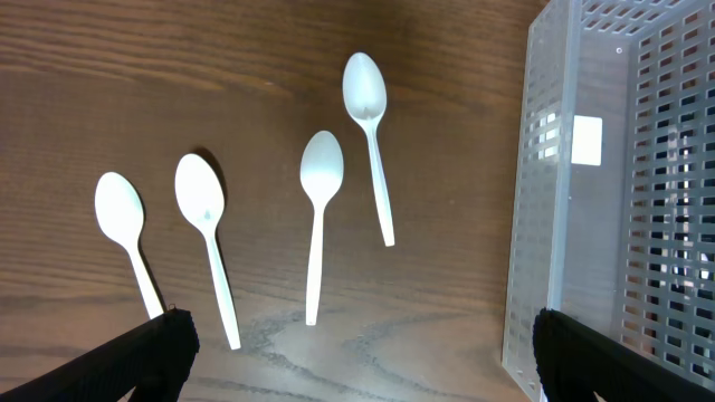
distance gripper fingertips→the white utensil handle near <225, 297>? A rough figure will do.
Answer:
Around 25 cm
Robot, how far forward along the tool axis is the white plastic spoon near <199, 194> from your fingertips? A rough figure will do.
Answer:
Around 21 cm
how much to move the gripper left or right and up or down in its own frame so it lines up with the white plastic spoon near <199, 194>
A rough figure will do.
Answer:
Left by 14 cm and down by 6 cm
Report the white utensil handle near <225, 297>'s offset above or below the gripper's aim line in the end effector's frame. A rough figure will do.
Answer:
Down by 14 cm
